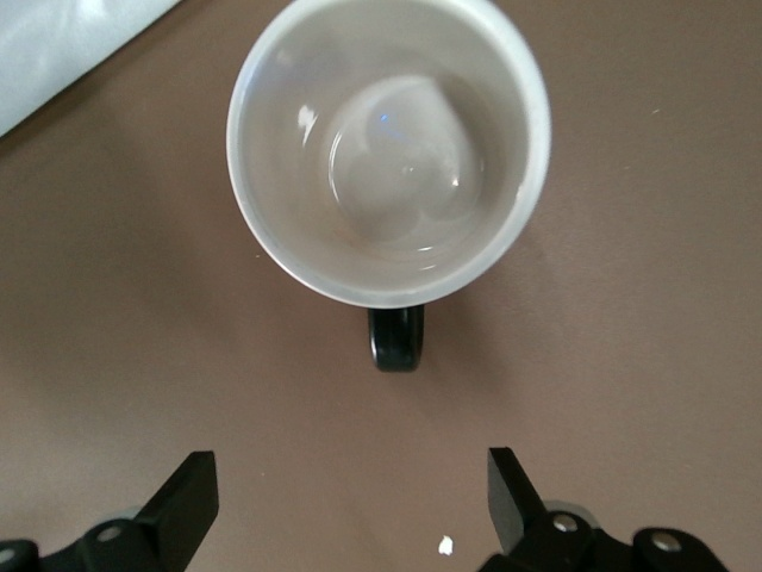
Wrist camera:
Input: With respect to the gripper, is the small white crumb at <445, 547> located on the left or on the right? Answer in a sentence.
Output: Relative to the gripper, the small white crumb at <445, 547> is on the right.
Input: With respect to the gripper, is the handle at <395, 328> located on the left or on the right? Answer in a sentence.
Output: Relative to the gripper, the handle at <395, 328> is on the right.
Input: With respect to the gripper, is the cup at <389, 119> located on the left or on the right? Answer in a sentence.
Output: Relative to the gripper, the cup at <389, 119> is on the right.
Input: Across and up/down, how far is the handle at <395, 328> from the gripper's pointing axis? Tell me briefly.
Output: Shift 1.6 cm to the right and 3.9 cm up.
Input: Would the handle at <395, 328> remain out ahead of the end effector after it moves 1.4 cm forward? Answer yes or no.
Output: yes
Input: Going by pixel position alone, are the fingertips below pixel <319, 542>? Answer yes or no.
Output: No.
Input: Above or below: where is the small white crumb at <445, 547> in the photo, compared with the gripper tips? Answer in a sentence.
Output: The small white crumb at <445, 547> appears below the gripper tips in the photo.
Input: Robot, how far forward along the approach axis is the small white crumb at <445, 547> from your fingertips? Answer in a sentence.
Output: Moving straight along its axis, the tool tip reaches the level of the small white crumb at <445, 547> after 6.9 cm.
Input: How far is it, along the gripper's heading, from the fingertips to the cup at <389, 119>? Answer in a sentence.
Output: Depth-wise, along the approach, the cup at <389, 119> lies in front of the fingers by 6.4 cm.
